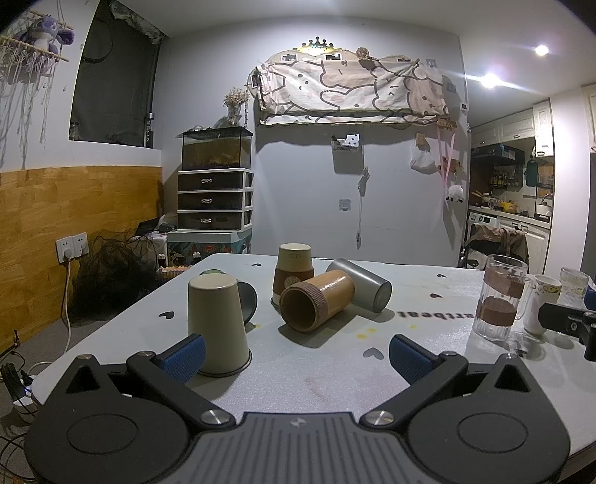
- larger camera distance the spot at (x=170, y=51) or the spot at (x=270, y=292): the spot at (x=170, y=51)
- depth reading for the spot at (x=266, y=210): 1.348 metres
- distance camera to the spot at (x=335, y=358): 0.333 metres
- estimated 3D distance, the spot at (x=253, y=46) to the spot at (x=345, y=185): 0.917 metres
- Euclidean the spot at (x=266, y=210)–the spot at (x=170, y=51): 1.181 metres
- depth to the spot at (x=212, y=235): 1.113 metres
- real distance the spot at (x=270, y=292) to the spot at (x=212, y=235): 0.674 metres
- depth to the spot at (x=345, y=185): 1.270 metres
